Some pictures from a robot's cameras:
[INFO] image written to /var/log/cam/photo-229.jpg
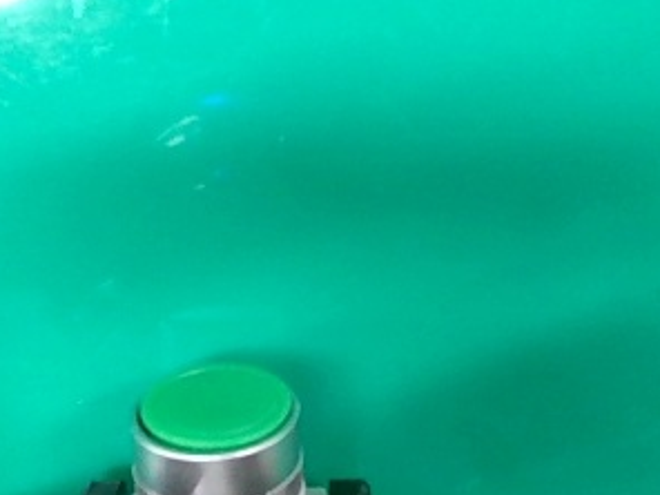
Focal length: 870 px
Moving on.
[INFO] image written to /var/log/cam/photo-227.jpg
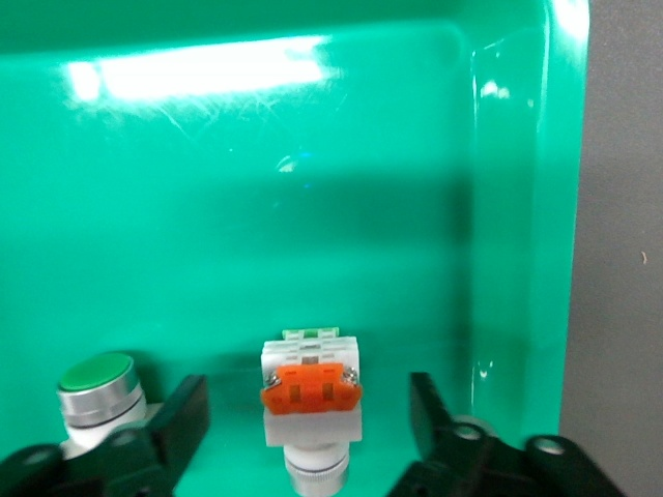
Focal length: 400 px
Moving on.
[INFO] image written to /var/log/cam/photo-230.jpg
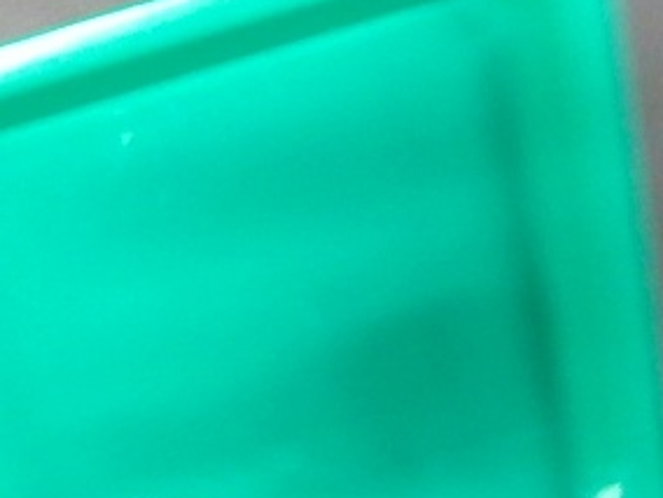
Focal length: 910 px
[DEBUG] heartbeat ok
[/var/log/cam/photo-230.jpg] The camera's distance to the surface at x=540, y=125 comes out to 30.6 cm.
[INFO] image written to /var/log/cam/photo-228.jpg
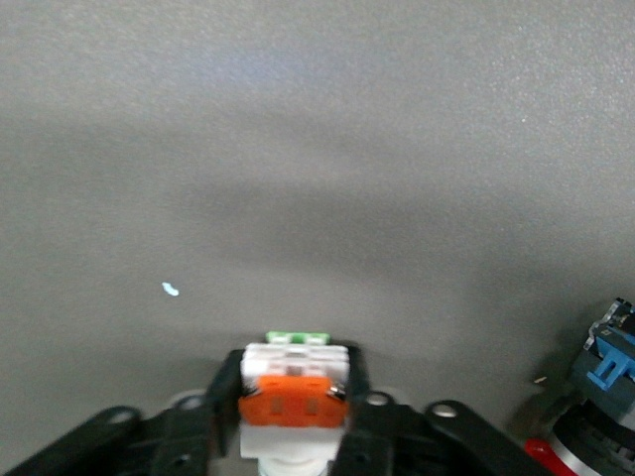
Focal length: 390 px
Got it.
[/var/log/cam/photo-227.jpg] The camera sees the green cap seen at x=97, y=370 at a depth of 15.8 cm.
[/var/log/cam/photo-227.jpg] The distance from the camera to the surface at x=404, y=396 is 18.0 cm.
